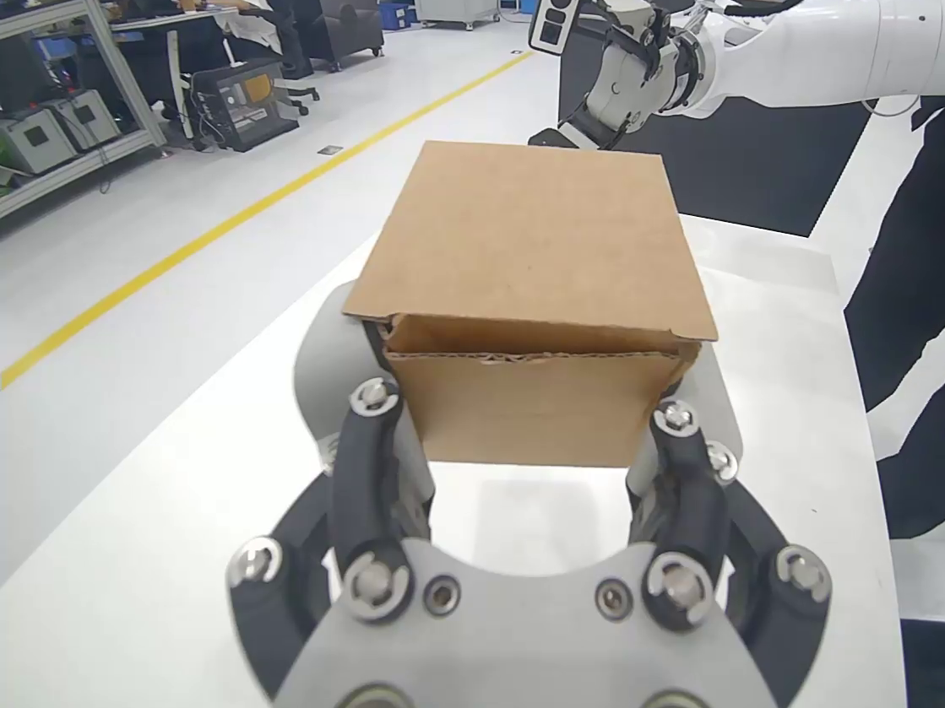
* **the carton grasp width:** 8 centimetres
